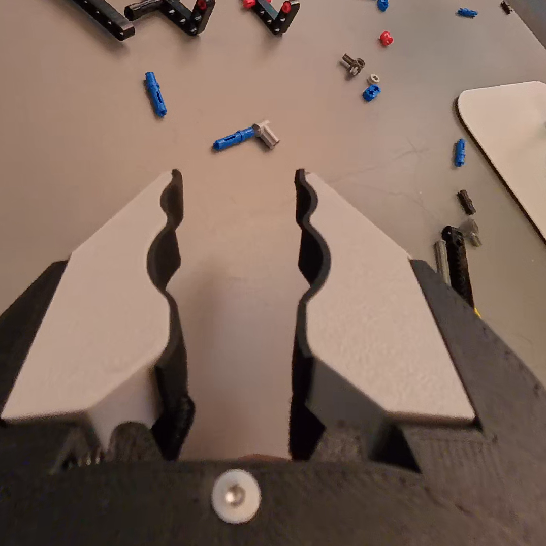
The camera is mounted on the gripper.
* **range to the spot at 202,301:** 16.8 centimeters
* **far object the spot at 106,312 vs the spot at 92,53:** the spot at 92,53
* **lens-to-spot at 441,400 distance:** 7.1 centimeters
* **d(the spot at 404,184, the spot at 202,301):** 15.1 centimeters
